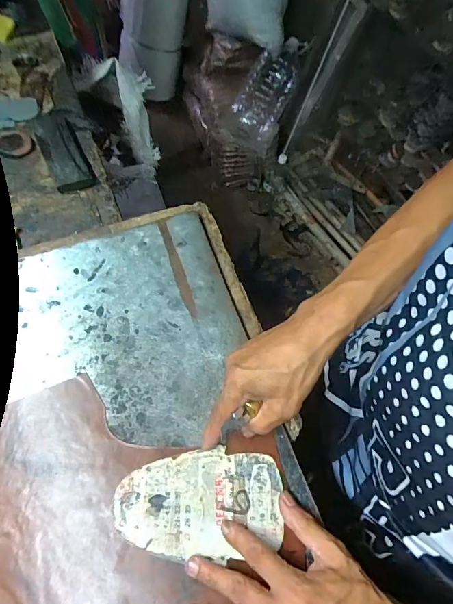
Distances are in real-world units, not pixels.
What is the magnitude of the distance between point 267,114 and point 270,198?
0.336 meters

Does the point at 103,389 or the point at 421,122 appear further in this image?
the point at 421,122

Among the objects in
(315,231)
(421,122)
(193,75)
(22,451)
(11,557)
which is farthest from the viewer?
(193,75)

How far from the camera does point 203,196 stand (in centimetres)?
163.3

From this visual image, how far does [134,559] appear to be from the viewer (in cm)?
33.3

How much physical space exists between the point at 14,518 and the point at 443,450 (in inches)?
14.13

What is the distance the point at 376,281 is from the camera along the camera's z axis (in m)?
0.323

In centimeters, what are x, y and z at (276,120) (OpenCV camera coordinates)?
(21.1, -75.9, 159.6)

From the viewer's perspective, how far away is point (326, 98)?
1.544 m

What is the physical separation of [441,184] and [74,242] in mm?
401

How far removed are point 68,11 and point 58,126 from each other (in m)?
0.386

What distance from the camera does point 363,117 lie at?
1575 mm

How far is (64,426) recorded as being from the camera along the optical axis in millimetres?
378

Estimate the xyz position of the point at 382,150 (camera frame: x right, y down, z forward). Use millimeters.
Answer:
(617, -600, 1508)

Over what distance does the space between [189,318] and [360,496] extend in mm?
274

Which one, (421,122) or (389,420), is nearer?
(389,420)

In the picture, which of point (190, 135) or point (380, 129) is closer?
point (380, 129)

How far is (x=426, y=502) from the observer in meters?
0.281

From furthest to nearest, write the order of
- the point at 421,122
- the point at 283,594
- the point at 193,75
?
1. the point at 193,75
2. the point at 421,122
3. the point at 283,594

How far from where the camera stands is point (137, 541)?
33.9 cm

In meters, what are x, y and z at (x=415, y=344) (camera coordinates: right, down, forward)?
(0.143, 0.032, 0.287)

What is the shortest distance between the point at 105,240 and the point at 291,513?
1.190 feet

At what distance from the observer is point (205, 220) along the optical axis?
49.6 centimetres
